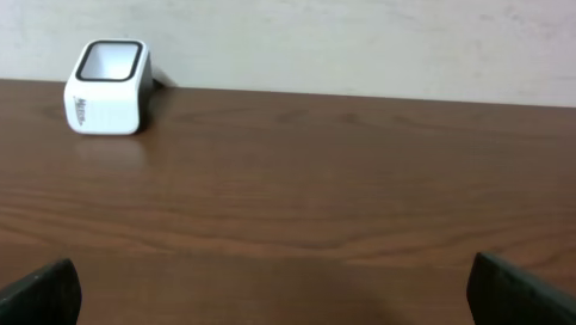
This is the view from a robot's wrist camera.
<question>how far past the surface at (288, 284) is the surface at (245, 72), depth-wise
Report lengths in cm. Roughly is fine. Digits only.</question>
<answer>30</answer>
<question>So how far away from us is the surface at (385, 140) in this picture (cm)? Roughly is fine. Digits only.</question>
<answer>50</answer>
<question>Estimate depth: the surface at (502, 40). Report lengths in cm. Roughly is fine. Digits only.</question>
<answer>59</answer>
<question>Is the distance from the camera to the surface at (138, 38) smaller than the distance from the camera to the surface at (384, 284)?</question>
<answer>Nope.</answer>
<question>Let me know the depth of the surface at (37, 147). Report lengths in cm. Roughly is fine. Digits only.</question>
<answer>44</answer>
